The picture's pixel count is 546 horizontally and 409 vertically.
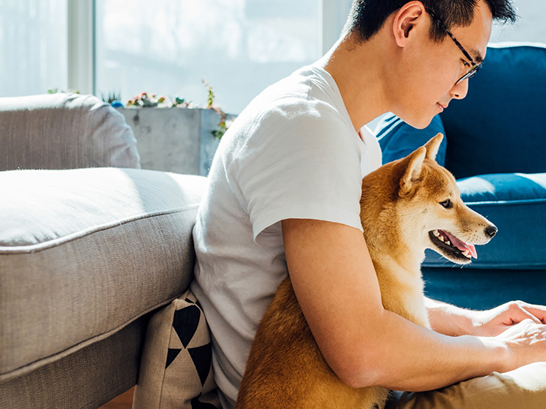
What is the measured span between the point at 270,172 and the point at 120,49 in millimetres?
3054

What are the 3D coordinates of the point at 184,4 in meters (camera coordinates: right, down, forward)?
(-0.52, -1.20, 3.32)

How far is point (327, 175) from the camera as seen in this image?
68 centimetres

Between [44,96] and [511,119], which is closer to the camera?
[44,96]

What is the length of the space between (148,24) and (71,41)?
0.50 meters

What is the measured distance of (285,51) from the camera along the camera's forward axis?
319 centimetres

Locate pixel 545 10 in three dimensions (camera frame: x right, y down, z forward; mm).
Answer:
(1488, -1061, 2792)

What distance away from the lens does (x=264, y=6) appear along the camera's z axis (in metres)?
3.21

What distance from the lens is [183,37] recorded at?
3334 millimetres

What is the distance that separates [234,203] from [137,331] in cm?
32

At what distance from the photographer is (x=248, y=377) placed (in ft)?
2.43

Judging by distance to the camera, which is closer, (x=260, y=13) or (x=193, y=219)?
(x=193, y=219)

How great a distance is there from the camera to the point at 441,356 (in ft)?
2.50

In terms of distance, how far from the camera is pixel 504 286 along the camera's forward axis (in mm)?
1451

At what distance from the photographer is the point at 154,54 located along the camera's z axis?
3391 mm

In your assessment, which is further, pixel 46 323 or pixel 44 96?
pixel 44 96

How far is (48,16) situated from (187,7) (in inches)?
36.6

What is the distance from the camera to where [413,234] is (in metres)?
0.88

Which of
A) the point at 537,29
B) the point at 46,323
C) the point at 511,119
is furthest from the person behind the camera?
the point at 537,29

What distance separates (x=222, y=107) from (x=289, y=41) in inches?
21.8

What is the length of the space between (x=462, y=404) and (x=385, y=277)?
214 mm

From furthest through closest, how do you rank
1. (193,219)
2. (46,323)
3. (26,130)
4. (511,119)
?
(511,119)
(26,130)
(193,219)
(46,323)

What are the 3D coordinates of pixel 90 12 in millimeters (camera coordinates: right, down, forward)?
(-1107, -1182, 3487)
